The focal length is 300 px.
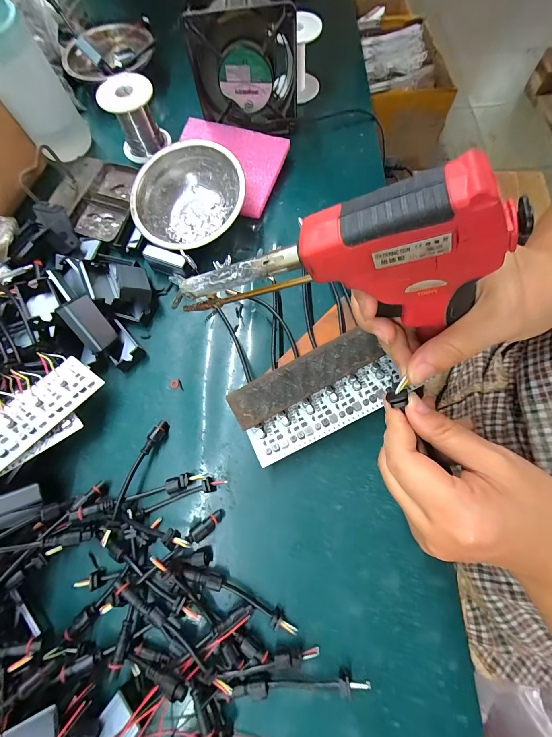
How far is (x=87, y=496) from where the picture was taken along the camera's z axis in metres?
0.258

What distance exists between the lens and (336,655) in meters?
0.229

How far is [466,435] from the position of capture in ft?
0.568

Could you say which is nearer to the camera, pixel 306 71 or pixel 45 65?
pixel 45 65

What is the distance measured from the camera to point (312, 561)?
0.814ft

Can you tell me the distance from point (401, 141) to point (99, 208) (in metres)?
0.968

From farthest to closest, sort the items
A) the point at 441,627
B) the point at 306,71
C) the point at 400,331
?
1. the point at 306,71
2. the point at 441,627
3. the point at 400,331

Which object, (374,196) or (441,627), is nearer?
(374,196)

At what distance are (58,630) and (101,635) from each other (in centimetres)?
3.3

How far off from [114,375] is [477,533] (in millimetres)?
323

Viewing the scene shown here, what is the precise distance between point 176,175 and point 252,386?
0.287 meters

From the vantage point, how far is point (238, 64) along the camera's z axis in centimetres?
34.0

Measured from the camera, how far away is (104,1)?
0.530m

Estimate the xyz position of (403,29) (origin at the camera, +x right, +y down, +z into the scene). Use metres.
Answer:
(0.396, -1.049, 0.937)

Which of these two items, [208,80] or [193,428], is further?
[208,80]

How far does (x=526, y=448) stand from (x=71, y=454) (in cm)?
41.0

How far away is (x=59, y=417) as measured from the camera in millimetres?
260

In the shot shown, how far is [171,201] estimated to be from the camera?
14.75 inches

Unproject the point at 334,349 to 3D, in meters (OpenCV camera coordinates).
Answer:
(0.050, -0.016, 0.256)

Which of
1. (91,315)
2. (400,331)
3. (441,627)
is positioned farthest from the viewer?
(91,315)

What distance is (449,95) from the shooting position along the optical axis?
847 millimetres

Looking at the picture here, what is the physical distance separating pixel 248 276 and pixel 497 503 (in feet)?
0.573

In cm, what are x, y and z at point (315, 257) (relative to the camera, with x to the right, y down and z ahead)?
(1.9, -5.4, 14.6)
